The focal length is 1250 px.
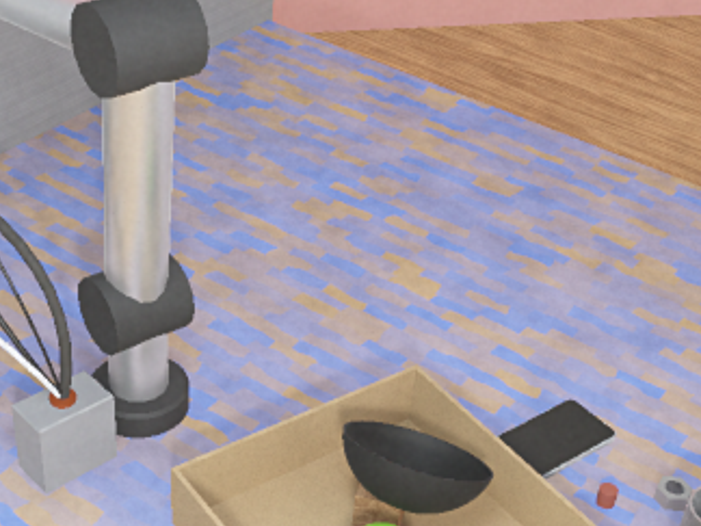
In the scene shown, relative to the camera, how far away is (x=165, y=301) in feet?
4.095

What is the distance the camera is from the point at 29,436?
1.214 m

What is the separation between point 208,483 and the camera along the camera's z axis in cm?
122.0

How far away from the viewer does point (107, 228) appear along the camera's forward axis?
3.915 ft

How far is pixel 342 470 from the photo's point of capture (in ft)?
4.259

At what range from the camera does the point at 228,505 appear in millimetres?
1245

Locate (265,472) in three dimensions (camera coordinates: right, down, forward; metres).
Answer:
(-0.087, 0.214, 1.266)

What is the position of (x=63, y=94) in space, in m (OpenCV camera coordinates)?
(-0.417, -0.245, 1.820)

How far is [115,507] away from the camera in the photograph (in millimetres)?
1234

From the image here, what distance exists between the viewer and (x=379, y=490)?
1136 millimetres

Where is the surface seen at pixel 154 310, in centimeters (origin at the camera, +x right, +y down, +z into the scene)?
(-19.6, 4.8, 124.2)

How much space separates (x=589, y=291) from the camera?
5.245ft
